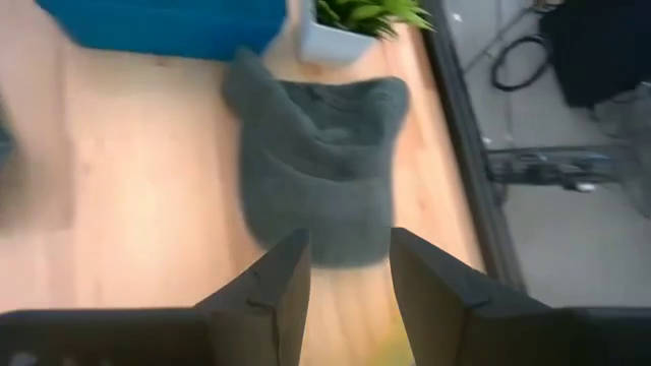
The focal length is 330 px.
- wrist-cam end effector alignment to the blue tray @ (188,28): Left: 119 mm, up: 79 mm
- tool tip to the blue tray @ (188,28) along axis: 192 mm
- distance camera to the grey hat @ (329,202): 275 mm
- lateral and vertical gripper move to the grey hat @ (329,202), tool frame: Left: 8 mm, down: 55 mm
